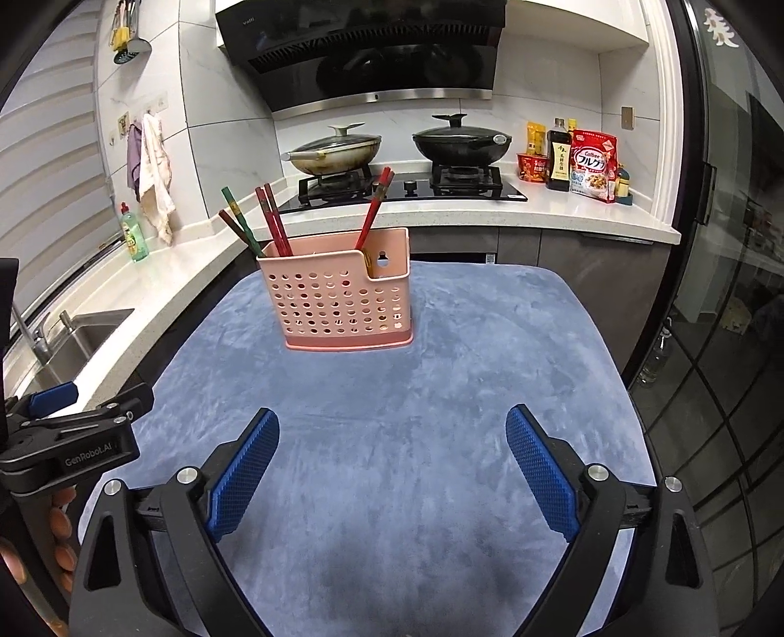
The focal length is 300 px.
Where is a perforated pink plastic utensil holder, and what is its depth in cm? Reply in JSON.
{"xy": [328, 304], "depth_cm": 37.2}
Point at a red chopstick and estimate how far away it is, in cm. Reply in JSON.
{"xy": [385, 180], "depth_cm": 31.6}
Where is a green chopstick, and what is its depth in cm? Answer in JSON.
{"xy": [227, 193], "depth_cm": 28.9}
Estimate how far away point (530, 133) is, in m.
0.960
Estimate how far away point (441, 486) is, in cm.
25.7
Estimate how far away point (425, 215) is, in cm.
70.6
